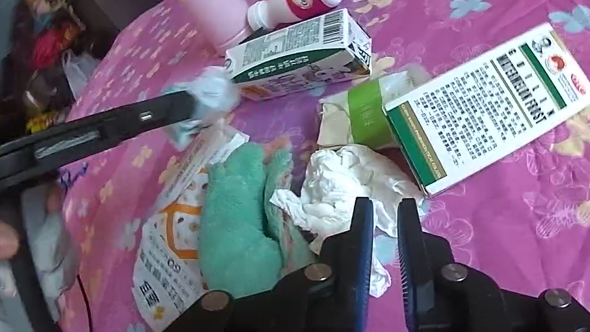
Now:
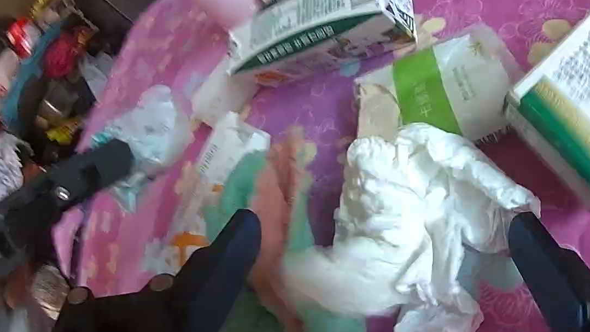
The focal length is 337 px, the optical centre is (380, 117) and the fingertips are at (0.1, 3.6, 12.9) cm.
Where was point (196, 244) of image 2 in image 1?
[183, 211]
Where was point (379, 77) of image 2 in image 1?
[338, 99]
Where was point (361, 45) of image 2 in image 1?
[328, 73]
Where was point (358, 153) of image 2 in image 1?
[318, 156]
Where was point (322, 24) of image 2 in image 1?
[300, 53]
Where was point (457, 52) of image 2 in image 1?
[396, 83]
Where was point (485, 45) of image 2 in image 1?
[417, 79]
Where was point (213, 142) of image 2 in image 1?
[201, 138]
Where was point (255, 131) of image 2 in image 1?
[237, 133]
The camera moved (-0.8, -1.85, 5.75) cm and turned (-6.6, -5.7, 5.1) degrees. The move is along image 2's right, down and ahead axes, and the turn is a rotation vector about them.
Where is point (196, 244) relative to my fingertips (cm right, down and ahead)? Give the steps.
Match in image 1: (183, 211)
Lens distortion: noticeable, but triangulation still works here
Corrected for the turn = (183, 211) rotated by (6.6, 5.7, -5.1) degrees = (237, 181)
Shift in y = 181 − 244 = -63 px
Pixels from centre = 181 − 117 = 64 px
Depth = (focal length × move down − pixels from centre × move ahead) ÷ shift = (337 × (-1.85) − 64 × 5.75) ÷ (-63) = (-623.45 − 368) ÷ (-63) = -991.45 ÷ (-63) = 15.7 cm
Right of the camera ≈ -10.2 cm
Down from the camera ≈ 7.0 cm
Offset = (right, down, depth) − fingertips = (-10.2, 7.0, 15.7) − (0.1, 3.6, 12.9) = (-10.3, 3.4, 2.8) cm
Would the fingertips close on that exact spot? no
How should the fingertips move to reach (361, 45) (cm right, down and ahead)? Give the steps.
Match in image 1: (328, 73)
Lens distortion: small
Corrected for the turn = (328, 73) rotated by (6.6, 5.7, -5.1) degrees = (356, 37)
Shift in y = 37 − 45 = -8 px, too small to triangulate
Depth by eye ≈ 18.7 cm
Right of the camera = (x − centre x) × depth ÷ focal length = (361 − 380) × 18.7 ÷ 337 = -1.1 cm
Down from the camera = (y − centre y) × depth ÷ focal length = (45 − 117) × 18.7 ÷ 337 = -4.0 cm
Offset = (right, down, depth) − fingertips = (-1.1, -4.0, 18.7) − (0.1, 3.6, 12.9) = (-1.2, -7.6, 5.8) cm
Would the fingertips close on that exact spot? no
